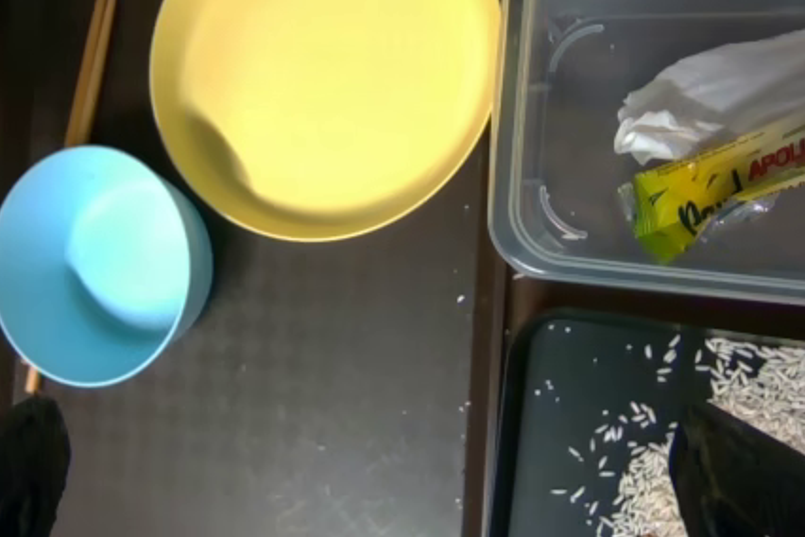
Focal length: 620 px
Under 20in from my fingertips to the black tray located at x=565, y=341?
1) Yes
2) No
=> 1
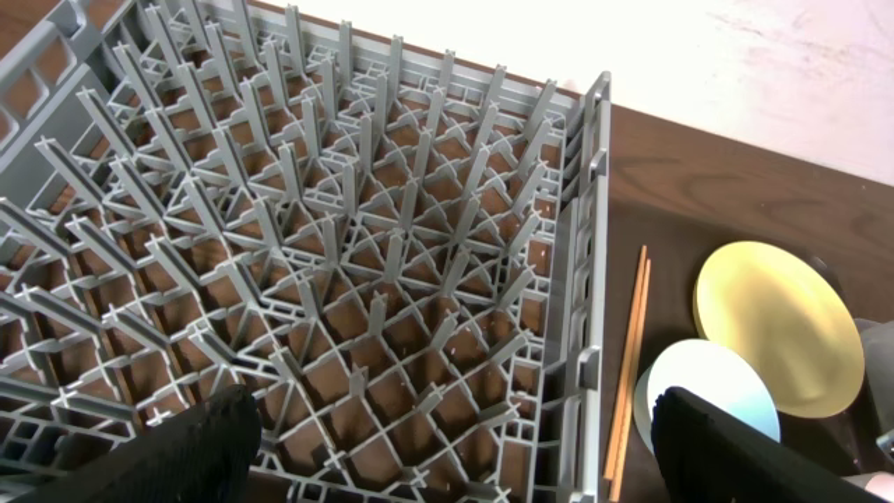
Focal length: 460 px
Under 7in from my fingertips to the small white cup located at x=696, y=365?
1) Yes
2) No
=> 2
